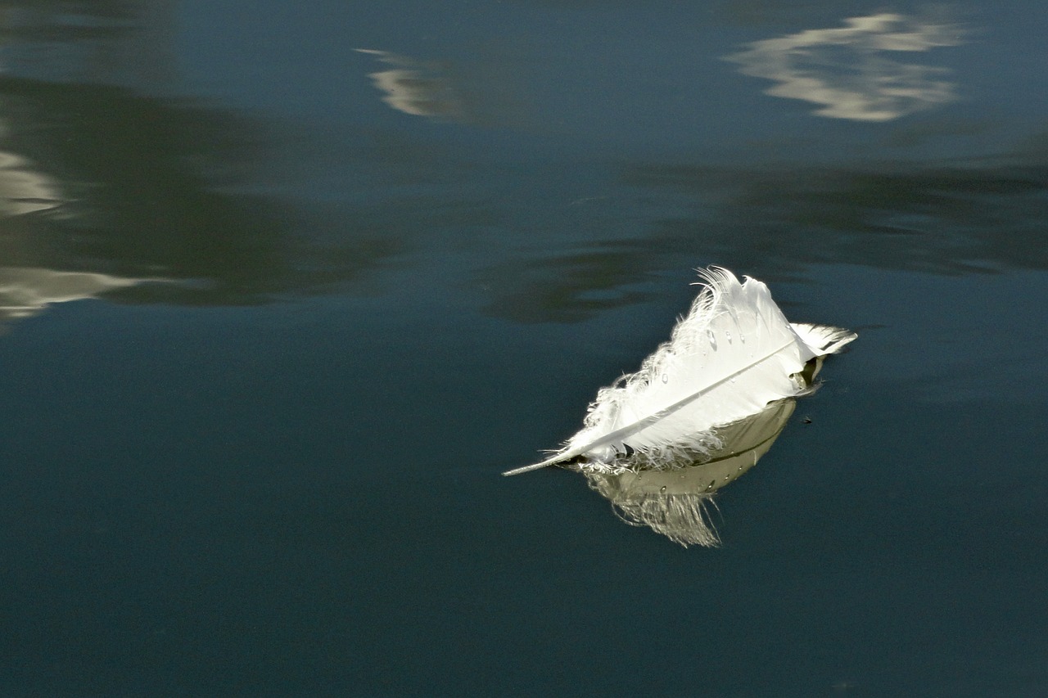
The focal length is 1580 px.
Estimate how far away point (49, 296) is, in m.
0.537
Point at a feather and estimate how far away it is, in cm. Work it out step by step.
Position in the image: (701, 380)
Edge pixels: (506, 471), (837, 327)
Apparent size = √((837 − 506)² + (471 − 327)²) = 361 px
Physical size ≈ 12.0 cm
Distance from the camera = focal length × physical size ÷ apparent size = 1580 × 12.0 ÷ 361 = 52.5 cm
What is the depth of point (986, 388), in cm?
51.5
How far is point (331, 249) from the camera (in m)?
0.574
